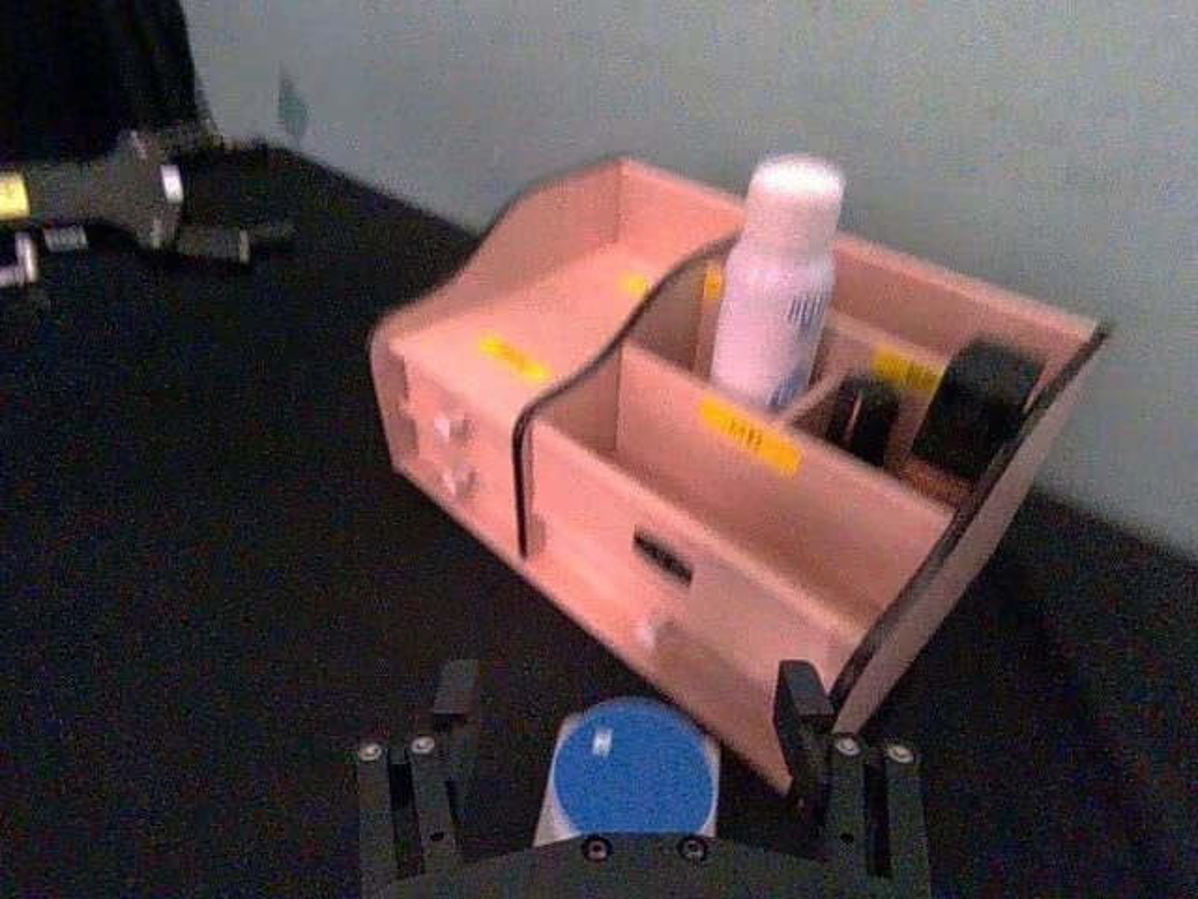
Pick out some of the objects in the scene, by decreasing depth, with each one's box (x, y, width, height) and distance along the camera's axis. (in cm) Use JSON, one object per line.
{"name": "pink wooden desk organizer", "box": [371, 159, 733, 629], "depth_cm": 32.2}
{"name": "blue round lid container", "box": [552, 699, 165, 134], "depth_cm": 23.7}

